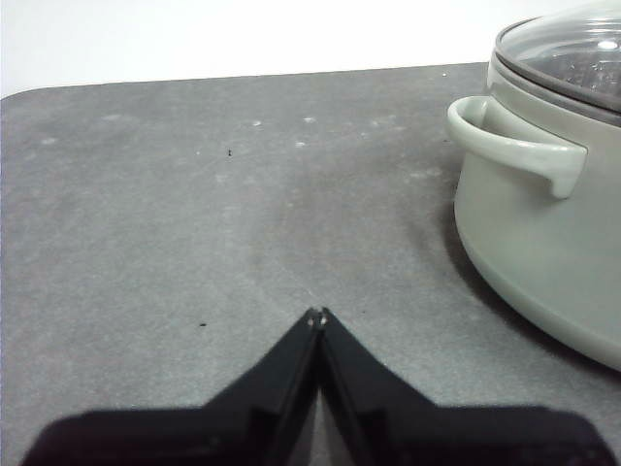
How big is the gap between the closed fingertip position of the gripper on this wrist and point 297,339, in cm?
2.6

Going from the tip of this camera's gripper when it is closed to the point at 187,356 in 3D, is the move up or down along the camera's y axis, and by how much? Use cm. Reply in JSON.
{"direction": "down", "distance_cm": 4.4}

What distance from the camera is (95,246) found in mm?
340

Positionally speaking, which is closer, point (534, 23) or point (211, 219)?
point (534, 23)

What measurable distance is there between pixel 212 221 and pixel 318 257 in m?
0.10

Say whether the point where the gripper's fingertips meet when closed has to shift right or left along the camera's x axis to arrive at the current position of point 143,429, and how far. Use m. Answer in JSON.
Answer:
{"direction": "left", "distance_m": 0.021}

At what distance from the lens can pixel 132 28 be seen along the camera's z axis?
2.132 feet

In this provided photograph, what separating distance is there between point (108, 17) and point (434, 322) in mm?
638

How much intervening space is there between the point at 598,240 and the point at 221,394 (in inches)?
7.15

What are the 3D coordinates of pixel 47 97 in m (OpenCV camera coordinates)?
(-0.390, -0.196, 0.637)

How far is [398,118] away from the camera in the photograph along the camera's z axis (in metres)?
0.54

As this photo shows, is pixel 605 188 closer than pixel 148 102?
Yes

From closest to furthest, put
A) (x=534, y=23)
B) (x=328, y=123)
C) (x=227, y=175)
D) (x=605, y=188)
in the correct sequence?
(x=605, y=188) < (x=534, y=23) < (x=227, y=175) < (x=328, y=123)

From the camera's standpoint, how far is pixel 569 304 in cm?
21.7

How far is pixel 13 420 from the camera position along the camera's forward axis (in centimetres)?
22.3

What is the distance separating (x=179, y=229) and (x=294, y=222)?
0.09m

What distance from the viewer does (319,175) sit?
429 millimetres

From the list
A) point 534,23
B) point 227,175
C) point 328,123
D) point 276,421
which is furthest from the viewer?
point 328,123

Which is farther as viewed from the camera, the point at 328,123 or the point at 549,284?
the point at 328,123

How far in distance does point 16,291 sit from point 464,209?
11.99 inches

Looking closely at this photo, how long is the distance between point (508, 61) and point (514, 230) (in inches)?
3.40

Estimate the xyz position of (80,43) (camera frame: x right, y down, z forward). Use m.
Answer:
(-0.350, -0.280, 0.651)

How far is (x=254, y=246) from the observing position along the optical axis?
0.34 meters

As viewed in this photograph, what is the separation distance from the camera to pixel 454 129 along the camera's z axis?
0.21m

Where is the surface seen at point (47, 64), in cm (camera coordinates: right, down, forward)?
(-40.5, -25.3, 66.0)

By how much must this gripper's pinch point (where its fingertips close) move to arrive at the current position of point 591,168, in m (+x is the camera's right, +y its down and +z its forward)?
(0.115, -0.054, 0.053)

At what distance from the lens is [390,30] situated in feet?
2.31
